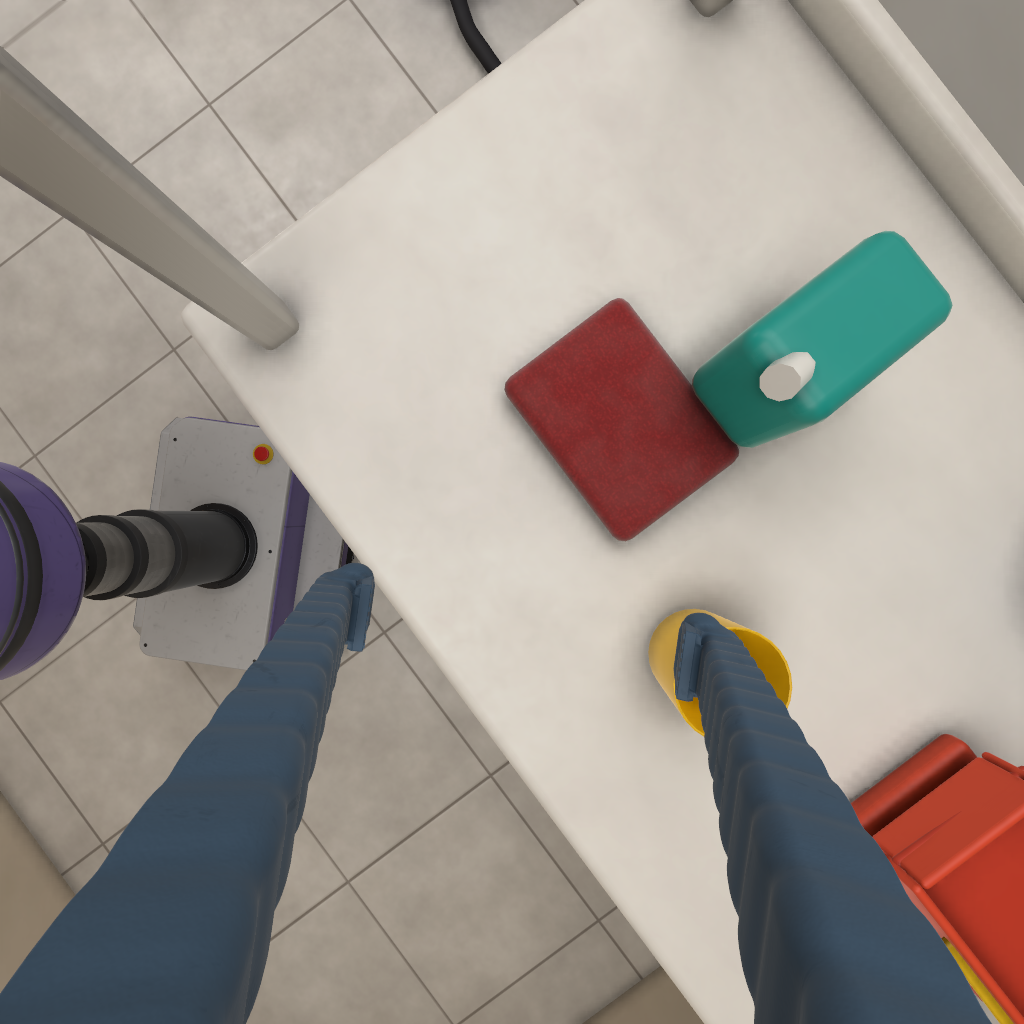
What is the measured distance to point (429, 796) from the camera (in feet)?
4.221

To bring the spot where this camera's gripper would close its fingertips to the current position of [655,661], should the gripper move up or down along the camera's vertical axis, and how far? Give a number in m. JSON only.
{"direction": "down", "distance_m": 0.069}

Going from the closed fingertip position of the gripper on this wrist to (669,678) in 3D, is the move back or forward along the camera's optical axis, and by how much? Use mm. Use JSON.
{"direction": "forward", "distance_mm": 91}

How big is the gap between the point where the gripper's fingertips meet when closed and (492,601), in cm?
17.6

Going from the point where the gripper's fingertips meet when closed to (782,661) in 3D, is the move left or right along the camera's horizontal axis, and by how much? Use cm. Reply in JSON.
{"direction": "right", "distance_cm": 21.5}

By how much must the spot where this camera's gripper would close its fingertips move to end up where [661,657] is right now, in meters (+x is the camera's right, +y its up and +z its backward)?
(0.128, -0.060, -0.121)

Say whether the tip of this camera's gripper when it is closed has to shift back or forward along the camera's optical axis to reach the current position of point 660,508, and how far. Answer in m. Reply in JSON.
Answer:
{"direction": "forward", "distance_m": 0.144}

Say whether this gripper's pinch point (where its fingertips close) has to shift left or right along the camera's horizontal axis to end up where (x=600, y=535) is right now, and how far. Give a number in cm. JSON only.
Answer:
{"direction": "right", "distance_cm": 8.3}

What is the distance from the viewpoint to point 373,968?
1287mm

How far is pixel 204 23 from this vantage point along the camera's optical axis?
1310 millimetres

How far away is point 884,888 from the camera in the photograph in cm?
7.8

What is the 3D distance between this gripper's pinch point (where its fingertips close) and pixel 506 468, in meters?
0.209

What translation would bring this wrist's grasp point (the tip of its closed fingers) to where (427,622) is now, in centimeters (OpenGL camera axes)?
(-9.3, -4.1, -17.4)

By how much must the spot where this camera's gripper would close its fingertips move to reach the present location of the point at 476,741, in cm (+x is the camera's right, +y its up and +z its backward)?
(-10.6, -57.1, -99.1)

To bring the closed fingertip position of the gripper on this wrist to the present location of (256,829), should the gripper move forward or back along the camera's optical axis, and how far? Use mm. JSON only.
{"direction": "back", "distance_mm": 223}

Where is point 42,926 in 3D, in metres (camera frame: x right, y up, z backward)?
(-1.235, -1.091, -1.208)

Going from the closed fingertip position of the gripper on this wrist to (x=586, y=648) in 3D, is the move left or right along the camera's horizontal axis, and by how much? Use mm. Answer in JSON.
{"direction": "right", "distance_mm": 69}

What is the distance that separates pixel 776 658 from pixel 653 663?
0.105 meters

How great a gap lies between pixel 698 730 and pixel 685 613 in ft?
0.353
